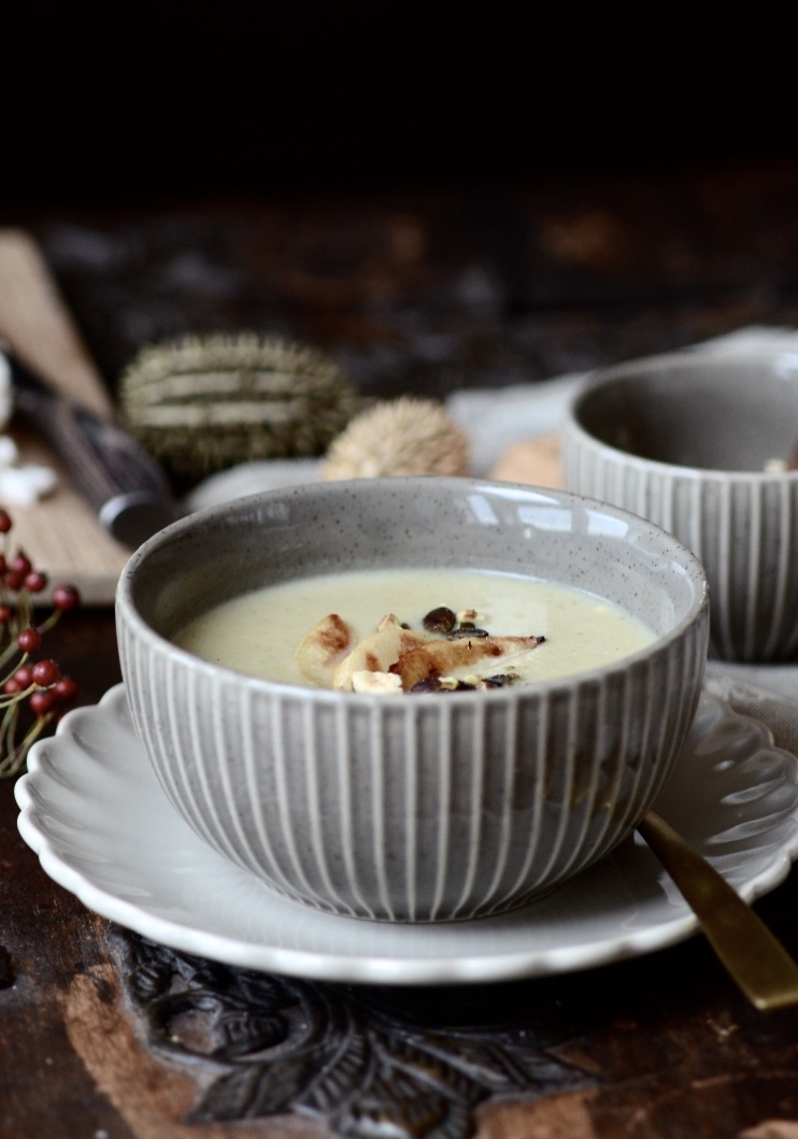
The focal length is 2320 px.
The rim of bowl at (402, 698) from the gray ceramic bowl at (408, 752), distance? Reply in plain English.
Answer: Measured in 3D, the distance from the rim of bowl at (402, 698) to the gray ceramic bowl at (408, 752) is 13 millimetres.
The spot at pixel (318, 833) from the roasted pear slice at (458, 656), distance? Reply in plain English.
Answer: Measured in 3D, the distance from the spot at pixel (318, 833) to the roasted pear slice at (458, 656) is 78 millimetres.
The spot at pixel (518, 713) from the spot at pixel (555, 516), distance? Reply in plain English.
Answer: Measured in 3D, the distance from the spot at pixel (518, 713) to the spot at pixel (555, 516) is 119 millimetres.
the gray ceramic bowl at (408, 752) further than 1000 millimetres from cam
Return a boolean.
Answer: false
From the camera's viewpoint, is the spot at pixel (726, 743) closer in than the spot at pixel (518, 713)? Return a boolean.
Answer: false
